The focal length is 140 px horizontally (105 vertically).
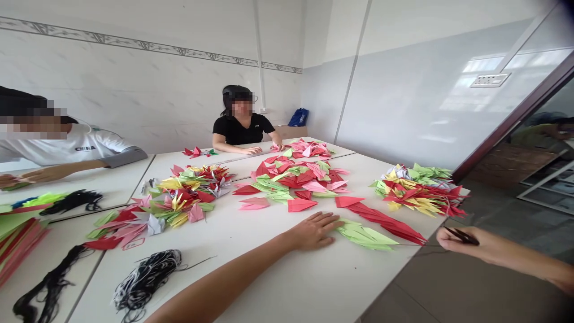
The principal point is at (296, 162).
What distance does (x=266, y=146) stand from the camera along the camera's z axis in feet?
3.48

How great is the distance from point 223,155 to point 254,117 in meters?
0.54

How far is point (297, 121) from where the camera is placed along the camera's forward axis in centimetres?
239.8

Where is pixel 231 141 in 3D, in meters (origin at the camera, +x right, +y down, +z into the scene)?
(-0.564, -0.241, 1.242)

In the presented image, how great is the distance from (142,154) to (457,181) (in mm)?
2301

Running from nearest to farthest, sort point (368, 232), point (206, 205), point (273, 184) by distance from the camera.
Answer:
point (368, 232) < point (206, 205) < point (273, 184)

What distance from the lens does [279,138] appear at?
1.27m

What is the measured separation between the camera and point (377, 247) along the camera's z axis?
1.184 ft

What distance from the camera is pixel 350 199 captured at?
21.09 inches

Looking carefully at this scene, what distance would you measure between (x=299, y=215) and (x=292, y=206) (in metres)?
0.05

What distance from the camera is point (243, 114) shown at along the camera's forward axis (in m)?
1.12

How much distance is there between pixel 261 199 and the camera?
528 millimetres

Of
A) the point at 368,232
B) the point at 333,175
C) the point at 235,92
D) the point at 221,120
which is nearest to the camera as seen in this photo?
the point at 368,232

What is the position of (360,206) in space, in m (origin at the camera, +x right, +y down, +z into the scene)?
(0.230, 0.212, 0.510)

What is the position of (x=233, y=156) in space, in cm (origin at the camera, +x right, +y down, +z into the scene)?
(-41.1, -4.6, 93.4)

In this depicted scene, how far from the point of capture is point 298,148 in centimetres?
104.3

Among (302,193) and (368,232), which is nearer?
(368,232)

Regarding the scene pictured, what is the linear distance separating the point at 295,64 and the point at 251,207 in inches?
99.49

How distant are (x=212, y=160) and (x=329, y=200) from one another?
75.7cm

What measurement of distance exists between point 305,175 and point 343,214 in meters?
0.26

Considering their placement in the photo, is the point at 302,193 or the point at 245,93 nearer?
the point at 302,193

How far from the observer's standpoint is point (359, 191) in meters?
0.60

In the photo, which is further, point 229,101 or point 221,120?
point 221,120
